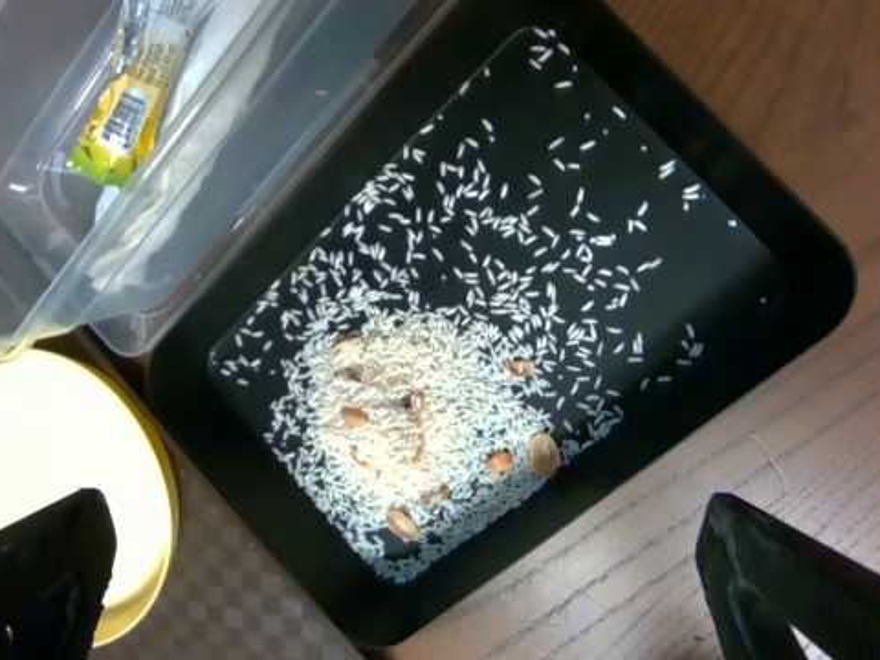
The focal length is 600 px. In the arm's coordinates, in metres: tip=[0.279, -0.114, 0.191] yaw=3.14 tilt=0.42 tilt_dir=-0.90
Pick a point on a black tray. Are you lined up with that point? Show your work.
Black tray: at (380, 611)
Spot straight below the gripper: (510, 360)
Gap right in the image: about -0.064 m
Gap up in the image: about -0.137 m
Image right, in the arm's axes = (cos(yaw), sin(yaw)) = (cos(3.14), sin(3.14)) = (-1.000, 0.002)
Image up, in the arm's axes = (-sin(yaw), cos(yaw)) = (-0.002, -1.000)
Move = gap right * image right + gap up * image up = -0.064 * (-1.000, 0.002) + (-0.137) * (-0.002, -1.000) = (0.064, 0.137) m
Target = tip + move = (0.279, -0.114) + (0.064, 0.137) = (0.343, 0.023) m
Distance to move = sqrt(0.064^2 + 0.137^2) = 0.151 m
Lined up (within 0.02 m)? 0.151 >= 0.02, so no
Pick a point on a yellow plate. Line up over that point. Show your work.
Yellow plate: at (39, 433)
Spot straight below the gripper: (510, 360)
Gap right in the image: about -0.286 m
Gap up in the image: about -0.060 m
Image right, in the arm's axes = (cos(yaw), sin(yaw)) = (cos(3.14), sin(3.14)) = (-1.000, 0.002)
Image up, in the arm's axes = (-sin(yaw), cos(yaw)) = (-0.002, -1.000)
Move = gap right * image right + gap up * image up = -0.286 * (-1.000, 0.002) + (-0.060) * (-0.002, -1.000) = (0.286, 0.059) m
Target = tip + move = (0.279, -0.114) + (0.286, 0.059) = (0.565, -0.055) m
Distance to move = sqrt(0.286^2 + 0.059^2) = 0.292 m
Lined up before the move (within 0.02 m)? 0.292 >= 0.02, so no
